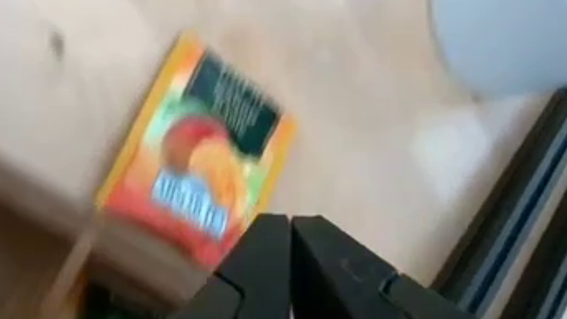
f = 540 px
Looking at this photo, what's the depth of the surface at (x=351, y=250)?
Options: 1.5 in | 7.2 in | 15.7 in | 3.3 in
3.3 in
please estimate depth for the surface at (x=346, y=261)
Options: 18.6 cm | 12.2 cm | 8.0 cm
8.0 cm
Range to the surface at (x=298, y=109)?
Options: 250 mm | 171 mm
250 mm
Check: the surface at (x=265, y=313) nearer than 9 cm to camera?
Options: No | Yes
Yes
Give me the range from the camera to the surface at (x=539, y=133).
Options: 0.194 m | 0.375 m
0.375 m
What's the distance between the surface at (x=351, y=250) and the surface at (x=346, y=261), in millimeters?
5 mm
